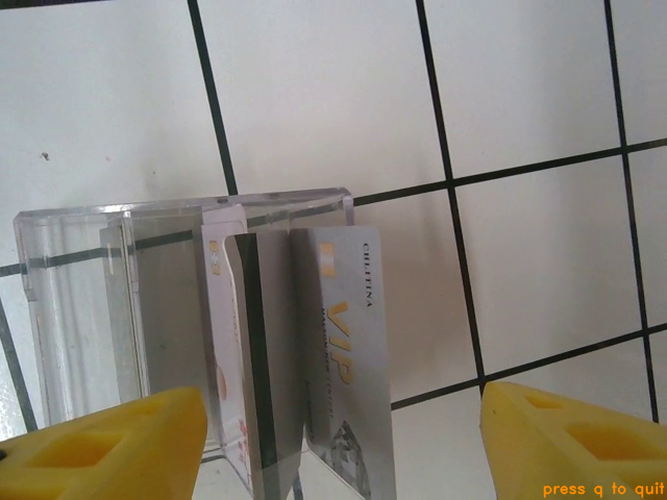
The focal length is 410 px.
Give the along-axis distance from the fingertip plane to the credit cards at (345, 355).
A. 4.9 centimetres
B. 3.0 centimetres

B

